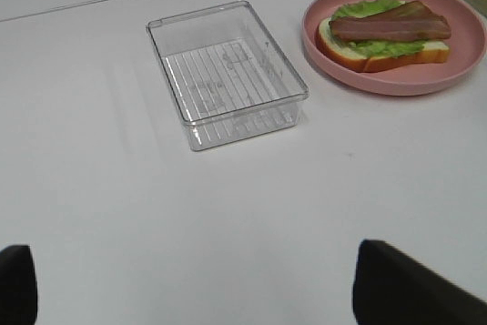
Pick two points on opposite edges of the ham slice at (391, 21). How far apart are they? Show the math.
Physical span ≈ 13.5 cm
Edges: (330, 26), (444, 18)
Span in the image = sqrt((444 - 330)^2 + (26 - 18)^2) = 114 px
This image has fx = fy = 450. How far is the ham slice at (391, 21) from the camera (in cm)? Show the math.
Distance = focal length * physical span / span in the image = 450 * 13.5 / 114 = 53.3 cm
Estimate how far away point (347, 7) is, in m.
0.58
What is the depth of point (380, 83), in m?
0.49
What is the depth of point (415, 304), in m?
0.09
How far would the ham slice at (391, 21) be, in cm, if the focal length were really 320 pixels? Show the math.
Distance = focal length * physical span / span in the image = 320 * 13.5 / 114 = 37.9 cm
